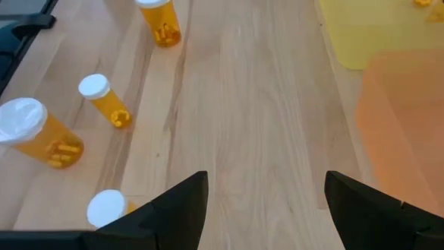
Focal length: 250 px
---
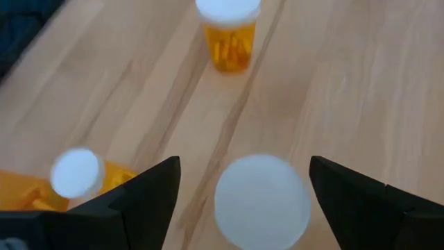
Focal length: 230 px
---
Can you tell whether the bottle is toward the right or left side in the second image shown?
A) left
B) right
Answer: A) left
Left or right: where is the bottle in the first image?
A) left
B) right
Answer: A) left
